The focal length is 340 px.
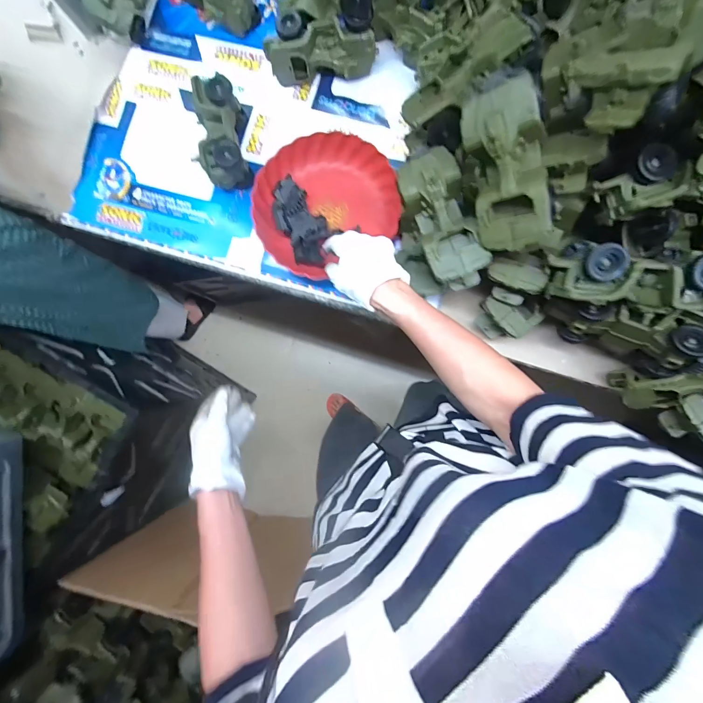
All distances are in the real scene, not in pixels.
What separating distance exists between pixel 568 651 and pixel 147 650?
109.0cm

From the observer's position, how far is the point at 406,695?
16.5 centimetres

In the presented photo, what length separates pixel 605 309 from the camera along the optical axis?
17.79 inches

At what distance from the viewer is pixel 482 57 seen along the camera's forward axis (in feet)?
1.447

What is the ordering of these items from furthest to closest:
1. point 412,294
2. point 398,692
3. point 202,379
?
point 202,379 → point 412,294 → point 398,692

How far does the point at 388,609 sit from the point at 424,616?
0.026 m

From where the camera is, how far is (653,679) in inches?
5.06

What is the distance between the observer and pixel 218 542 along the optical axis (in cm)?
39.4

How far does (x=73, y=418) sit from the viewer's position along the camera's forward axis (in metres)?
0.704

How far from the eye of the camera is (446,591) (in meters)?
0.190

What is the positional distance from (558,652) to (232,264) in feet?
2.071

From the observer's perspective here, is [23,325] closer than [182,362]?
Yes

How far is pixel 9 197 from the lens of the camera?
648 mm

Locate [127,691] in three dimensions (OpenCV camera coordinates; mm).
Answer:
(-478, 726, 736)

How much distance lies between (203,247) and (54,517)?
57.8 centimetres

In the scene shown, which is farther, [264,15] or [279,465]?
[279,465]

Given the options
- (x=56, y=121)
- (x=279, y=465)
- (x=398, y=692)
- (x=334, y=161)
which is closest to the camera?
(x=398, y=692)

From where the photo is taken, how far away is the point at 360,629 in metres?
0.202

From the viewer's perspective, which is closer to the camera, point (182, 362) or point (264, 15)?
point (264, 15)

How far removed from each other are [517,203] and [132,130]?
695 millimetres

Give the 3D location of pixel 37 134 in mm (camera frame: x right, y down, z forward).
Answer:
(-612, -423, 671)

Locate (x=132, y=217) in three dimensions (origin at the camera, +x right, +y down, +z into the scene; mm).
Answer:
(-407, -248, 640)

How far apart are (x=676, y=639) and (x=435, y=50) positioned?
727 mm
